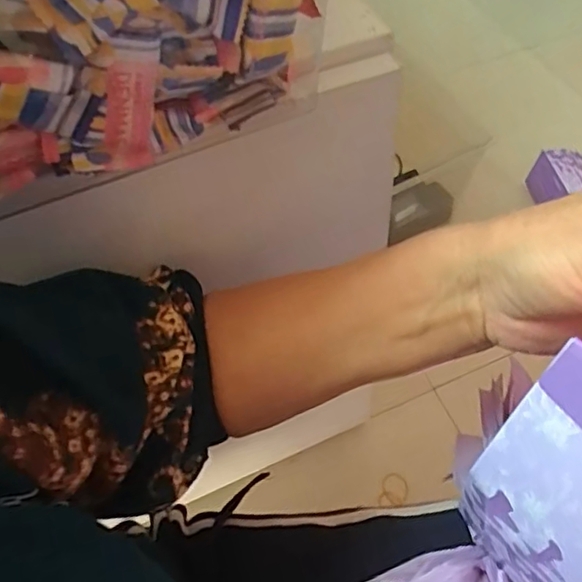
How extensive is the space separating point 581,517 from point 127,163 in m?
0.219

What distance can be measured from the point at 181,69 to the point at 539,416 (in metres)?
0.179

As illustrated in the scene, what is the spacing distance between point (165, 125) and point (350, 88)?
0.097m

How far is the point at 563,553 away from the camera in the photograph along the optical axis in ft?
0.726

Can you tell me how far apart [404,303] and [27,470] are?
15.4cm

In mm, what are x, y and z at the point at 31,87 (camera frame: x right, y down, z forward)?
(-82, -65, 184)

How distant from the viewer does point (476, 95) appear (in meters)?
1.091

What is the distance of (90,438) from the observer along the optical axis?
0.230 meters

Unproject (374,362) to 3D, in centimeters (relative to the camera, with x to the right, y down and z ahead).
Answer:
(4.0, 3.3, 27.2)

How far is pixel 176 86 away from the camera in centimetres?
21.7

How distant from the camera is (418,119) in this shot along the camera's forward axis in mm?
1064

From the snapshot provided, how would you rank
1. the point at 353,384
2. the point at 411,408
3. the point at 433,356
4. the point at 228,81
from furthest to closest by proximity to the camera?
the point at 411,408, the point at 353,384, the point at 433,356, the point at 228,81

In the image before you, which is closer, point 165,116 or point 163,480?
point 165,116

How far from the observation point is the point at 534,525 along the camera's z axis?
9.08 inches

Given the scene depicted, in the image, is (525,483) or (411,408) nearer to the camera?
(525,483)

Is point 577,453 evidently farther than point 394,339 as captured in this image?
No

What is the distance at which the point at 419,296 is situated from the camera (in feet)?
0.806

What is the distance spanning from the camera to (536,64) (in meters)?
1.049

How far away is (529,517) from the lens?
23.2 centimetres

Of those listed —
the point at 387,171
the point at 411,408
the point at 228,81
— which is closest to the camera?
the point at 228,81

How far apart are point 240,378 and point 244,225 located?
0.093 meters

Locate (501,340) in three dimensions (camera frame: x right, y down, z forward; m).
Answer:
(0.084, 0.019, 0.226)

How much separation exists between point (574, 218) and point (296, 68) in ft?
0.510
